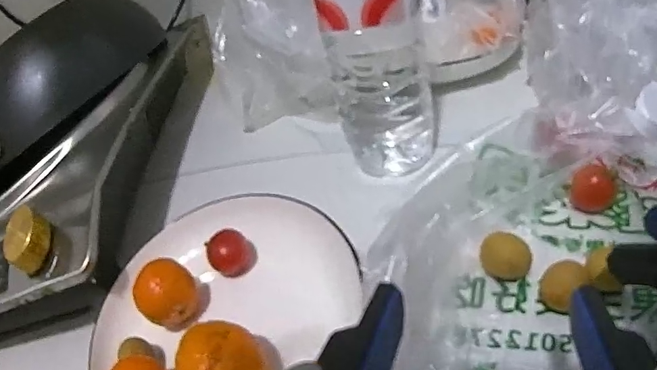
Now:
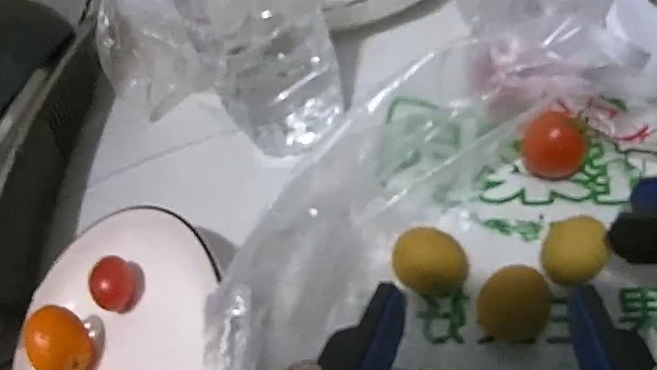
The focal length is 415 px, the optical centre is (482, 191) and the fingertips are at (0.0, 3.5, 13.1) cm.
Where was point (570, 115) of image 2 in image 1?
[606, 168]
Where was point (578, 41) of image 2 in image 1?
[616, 116]
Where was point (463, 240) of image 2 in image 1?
[530, 244]
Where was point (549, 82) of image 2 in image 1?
[594, 143]
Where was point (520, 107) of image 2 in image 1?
[571, 160]
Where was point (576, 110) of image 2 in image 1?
[610, 165]
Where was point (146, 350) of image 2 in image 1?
[256, 308]
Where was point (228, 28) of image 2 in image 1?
[366, 73]
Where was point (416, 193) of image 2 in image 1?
[495, 212]
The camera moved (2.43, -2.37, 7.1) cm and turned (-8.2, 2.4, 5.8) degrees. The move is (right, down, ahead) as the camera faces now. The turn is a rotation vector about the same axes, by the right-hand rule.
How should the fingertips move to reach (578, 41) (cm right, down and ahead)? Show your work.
Match in image 1: (616, 116)
Lens distortion: too large to triangulate
Estimated depth ~ 15.6 cm
Right of the camera ~ 3.9 cm
Down from the camera ~ -6.0 cm
Offset = (right, down, depth) - fingertips = (3.9, -6.0, 15.6) - (0.0, 3.5, 13.1) = (3.9, -9.5, 2.5) cm
Between the fingers? no
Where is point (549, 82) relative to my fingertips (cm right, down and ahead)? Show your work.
Match in image 1: (594, 143)
Lens distortion: too large to triangulate
Estimated depth ~ 16.1 cm
Right of the camera ~ 2.7 cm
Down from the camera ~ -4.4 cm
Offset = (right, down, depth) - fingertips = (2.7, -4.4, 16.1) - (0.0, 3.5, 13.1) = (2.7, -7.9, 3.0) cm
Between the fingers? no
